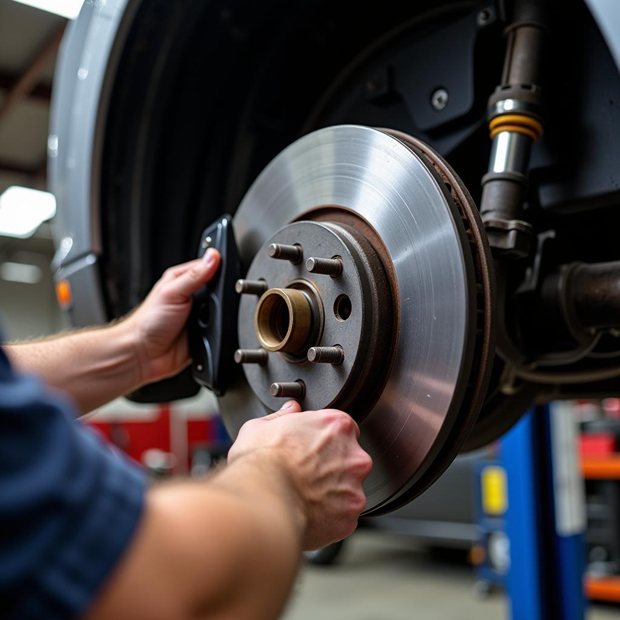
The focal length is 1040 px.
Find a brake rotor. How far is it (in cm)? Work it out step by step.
Position in the image: (384, 292)
Opposite edges: (332, 128), (409, 500)
Size in the image = sqrt((409 - 332)**2 + (500 - 128)**2) = 380 px
Actual size ~ 31.0 cm
Distance = focal length * actual size / size in the image = 1040 * 31.0 / 380 = 84.8 cm
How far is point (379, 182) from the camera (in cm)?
86.7
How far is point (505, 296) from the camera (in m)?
0.99
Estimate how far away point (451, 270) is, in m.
0.80
